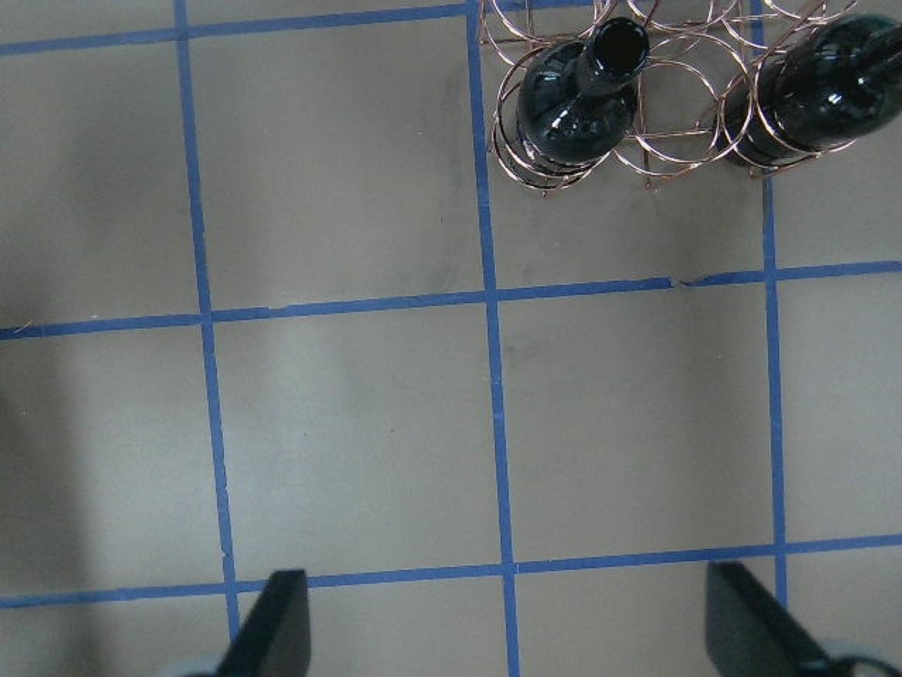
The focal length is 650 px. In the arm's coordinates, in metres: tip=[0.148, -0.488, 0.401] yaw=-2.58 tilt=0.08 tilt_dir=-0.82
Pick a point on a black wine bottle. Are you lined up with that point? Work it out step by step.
Black wine bottle: pixel (578, 95)
Going straight down, the gripper lands at: (477, 400)
Gap right in the picture: about 0.056 m
Gap up in the picture: about 0.188 m
Picture right, in the arm's axes = (cos(yaw), sin(yaw)) = (cos(-2.58), sin(-2.58)) = (-0.846, -0.533)
Picture up, in the arm's axes = (-sin(yaw), cos(yaw)) = (0.533, -0.846)
Move = gap right * picture right + gap up * picture up = 0.056 * (-0.846, -0.533) + 0.188 * (0.533, -0.846) = (0.053, -0.189) m
Goal = tip + move = (0.148, -0.488) + (0.053, -0.189) = (0.201, -0.677) m
Distance to move = sqrt(0.053^2 + (-0.189)^2) = 0.196 m
Lined up (within 0.02 m)? 0.196 >= 0.02, so no
